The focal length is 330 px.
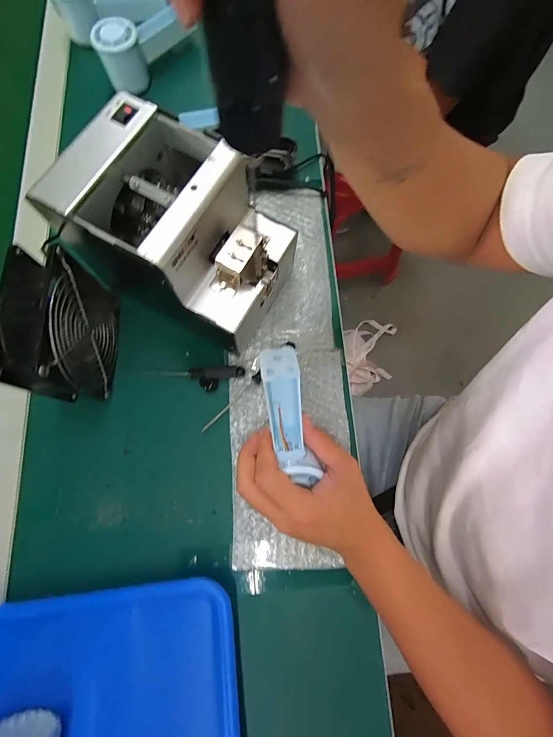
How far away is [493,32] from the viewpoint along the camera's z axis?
50.2cm

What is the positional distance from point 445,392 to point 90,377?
1.112 m

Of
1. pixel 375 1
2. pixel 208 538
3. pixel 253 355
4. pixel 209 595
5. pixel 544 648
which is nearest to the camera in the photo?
pixel 375 1

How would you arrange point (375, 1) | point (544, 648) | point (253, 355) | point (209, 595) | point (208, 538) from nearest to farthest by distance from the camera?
point (375, 1) < point (544, 648) < point (209, 595) < point (208, 538) < point (253, 355)

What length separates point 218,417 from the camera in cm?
35.6

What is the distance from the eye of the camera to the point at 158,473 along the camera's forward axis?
345 mm

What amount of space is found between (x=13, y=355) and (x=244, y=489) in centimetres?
21.4

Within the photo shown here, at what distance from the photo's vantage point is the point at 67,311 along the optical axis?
29.1cm

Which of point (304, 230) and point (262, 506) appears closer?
point (262, 506)

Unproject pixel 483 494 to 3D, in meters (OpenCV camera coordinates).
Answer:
(0.189, 0.115, 0.304)

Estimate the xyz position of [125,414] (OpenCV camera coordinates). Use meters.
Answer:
(-0.162, 0.049, 0.358)

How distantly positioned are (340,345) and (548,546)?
243mm

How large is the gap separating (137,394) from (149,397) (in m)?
0.013

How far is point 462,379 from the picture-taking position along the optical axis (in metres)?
1.132

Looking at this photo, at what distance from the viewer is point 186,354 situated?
14.66 inches

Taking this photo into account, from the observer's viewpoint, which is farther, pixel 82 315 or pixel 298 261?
pixel 298 261

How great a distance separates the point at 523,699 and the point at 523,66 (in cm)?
86.0

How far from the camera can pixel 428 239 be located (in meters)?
0.272

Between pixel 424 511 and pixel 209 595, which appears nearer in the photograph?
pixel 209 595

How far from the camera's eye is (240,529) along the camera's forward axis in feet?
1.073

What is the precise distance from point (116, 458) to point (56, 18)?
23.94 inches

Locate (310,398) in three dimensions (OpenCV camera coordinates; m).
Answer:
(0.037, 0.033, 0.360)

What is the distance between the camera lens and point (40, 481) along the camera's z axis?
13.18 inches
